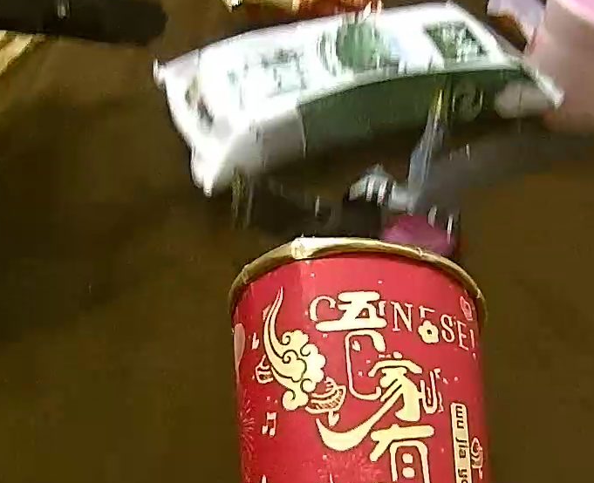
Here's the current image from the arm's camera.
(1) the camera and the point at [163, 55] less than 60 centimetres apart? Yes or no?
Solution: Yes
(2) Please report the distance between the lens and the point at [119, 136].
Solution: 23.6 centimetres
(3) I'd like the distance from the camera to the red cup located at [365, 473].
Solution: 8.5 centimetres
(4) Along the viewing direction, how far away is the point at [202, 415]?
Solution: 15.8 centimetres
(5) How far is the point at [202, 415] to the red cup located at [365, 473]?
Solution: 8.5 centimetres
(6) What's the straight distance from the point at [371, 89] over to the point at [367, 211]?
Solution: 6.0 centimetres
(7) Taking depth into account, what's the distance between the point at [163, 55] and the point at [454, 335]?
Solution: 23.7 centimetres
